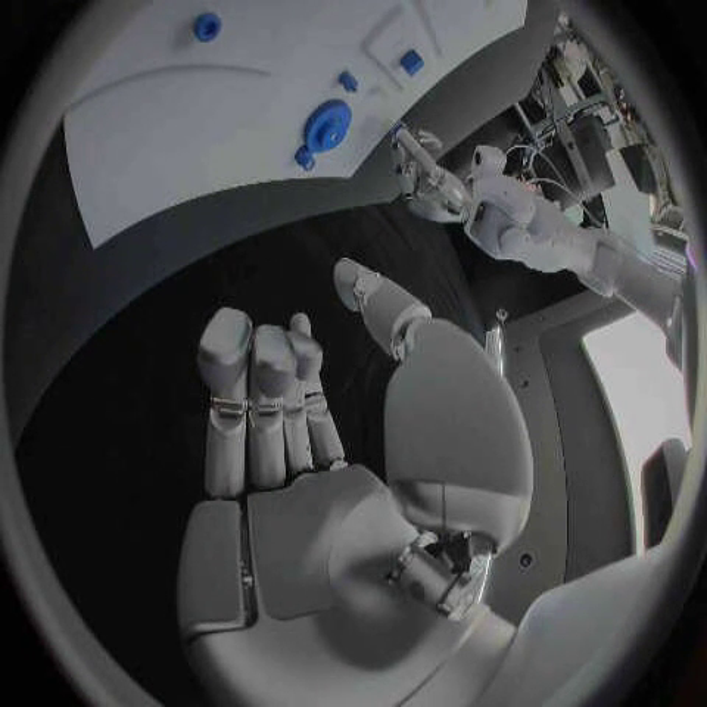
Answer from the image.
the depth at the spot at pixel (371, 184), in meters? Around 0.45 m.
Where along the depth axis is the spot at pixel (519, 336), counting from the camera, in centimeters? Around 217 cm.
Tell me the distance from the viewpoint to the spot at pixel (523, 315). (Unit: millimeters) Around 2114 mm.
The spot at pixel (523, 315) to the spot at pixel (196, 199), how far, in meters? Around 3.30 m.
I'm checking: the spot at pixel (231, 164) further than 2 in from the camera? Yes.
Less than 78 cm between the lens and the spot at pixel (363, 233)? No.
